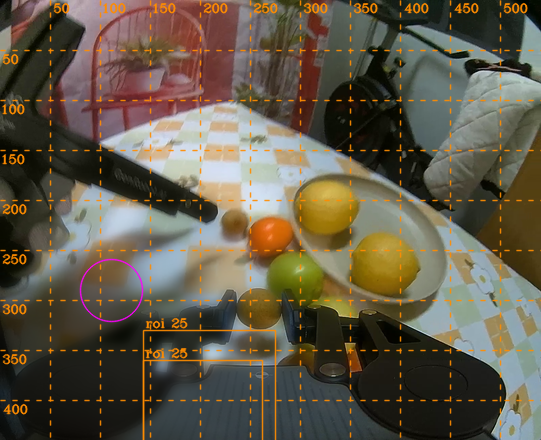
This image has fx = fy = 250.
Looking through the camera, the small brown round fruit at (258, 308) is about 13.0 centimeters away.
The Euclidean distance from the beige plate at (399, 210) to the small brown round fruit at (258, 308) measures 26.9 centimeters.
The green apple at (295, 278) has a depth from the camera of 18.5 centimeters.
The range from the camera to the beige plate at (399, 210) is 30.5 centimeters.
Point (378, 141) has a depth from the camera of 100.8 centimeters.
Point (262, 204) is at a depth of 29.9 centimeters.
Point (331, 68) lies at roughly 117.8 centimeters from the camera.
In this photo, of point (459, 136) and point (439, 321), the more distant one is point (459, 136).
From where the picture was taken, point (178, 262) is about 22.9 centimeters away.
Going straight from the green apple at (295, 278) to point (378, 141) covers 108.2 centimeters.
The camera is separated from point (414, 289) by 21.7 centimeters.
